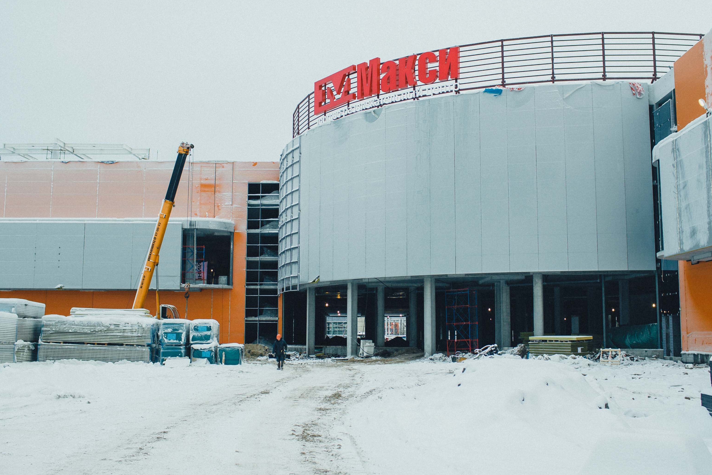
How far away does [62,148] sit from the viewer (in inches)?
1850

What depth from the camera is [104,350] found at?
82.7 ft

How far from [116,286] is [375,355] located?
1740 cm

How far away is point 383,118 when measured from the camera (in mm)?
33654

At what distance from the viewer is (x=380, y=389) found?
682 inches

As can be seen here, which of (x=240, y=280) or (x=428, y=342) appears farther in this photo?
(x=240, y=280)

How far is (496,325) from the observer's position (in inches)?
1381

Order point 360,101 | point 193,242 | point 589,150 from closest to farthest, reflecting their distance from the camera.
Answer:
point 589,150 < point 360,101 < point 193,242

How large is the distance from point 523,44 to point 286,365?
63.7 ft

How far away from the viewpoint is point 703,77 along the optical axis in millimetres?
22685

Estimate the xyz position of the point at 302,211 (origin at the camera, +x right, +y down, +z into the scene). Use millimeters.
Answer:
(-3209, -1590, 38051)

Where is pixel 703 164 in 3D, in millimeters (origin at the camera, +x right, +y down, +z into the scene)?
(10933, -2304, 19443)

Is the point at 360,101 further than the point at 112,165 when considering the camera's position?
No

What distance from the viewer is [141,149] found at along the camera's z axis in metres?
47.3

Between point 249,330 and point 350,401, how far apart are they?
29.8 metres

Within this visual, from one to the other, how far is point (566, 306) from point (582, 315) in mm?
1299

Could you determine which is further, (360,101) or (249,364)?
(360,101)

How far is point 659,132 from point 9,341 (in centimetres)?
2772

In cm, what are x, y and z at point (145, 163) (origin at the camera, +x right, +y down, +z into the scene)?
(-1469, -517, 4433)

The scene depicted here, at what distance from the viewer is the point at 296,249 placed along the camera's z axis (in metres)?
38.5

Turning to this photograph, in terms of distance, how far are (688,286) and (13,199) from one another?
42351 mm

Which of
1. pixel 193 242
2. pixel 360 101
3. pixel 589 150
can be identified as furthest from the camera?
pixel 193 242

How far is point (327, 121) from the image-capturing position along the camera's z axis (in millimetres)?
36957
